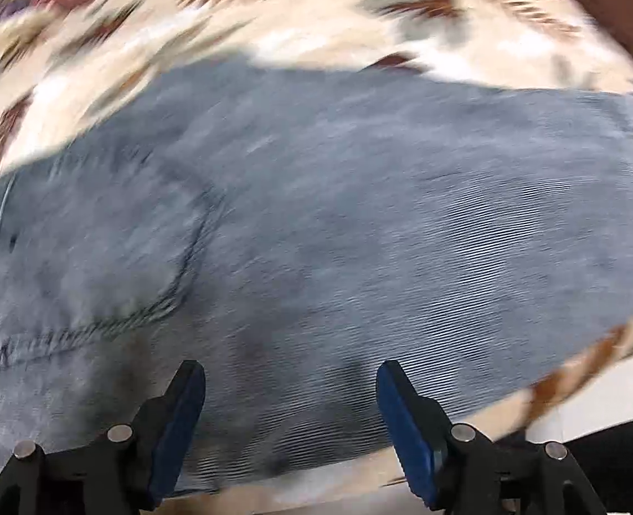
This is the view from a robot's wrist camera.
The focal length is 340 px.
| distance camera to the patterned cloth @ (289,4) | 0.264 m |
| the jeans @ (289,243) distance from the spot at (189,121) | 0.100 m |
| the spot at (177,315) z-depth | 0.133 m |
